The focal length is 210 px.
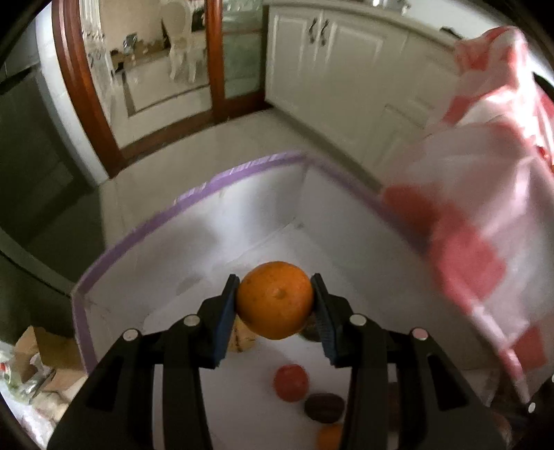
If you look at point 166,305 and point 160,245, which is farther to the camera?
point 166,305

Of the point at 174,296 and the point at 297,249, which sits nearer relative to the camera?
the point at 174,296

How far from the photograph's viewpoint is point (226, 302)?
0.093 m

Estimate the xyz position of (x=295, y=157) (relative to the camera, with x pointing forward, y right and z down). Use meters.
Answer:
(0.183, 0.017, -0.063)

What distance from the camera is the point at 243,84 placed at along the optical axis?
46.29 inches

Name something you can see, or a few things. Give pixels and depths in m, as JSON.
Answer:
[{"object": "purple-rimmed bin", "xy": [239, 169], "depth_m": 0.165}]

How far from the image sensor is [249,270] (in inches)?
9.50

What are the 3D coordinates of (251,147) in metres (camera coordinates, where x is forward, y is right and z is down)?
(1.084, -0.135, -0.435)

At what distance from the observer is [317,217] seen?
0.753 feet

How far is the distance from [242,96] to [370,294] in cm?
141.2

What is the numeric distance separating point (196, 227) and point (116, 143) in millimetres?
1246

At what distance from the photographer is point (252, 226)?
229 mm

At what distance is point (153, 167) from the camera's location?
994 millimetres

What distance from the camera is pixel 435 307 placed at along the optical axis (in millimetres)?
145

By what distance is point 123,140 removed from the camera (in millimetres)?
1111

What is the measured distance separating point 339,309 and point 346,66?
2.988 feet

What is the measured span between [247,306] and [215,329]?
2.5cm

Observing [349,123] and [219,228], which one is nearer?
[219,228]
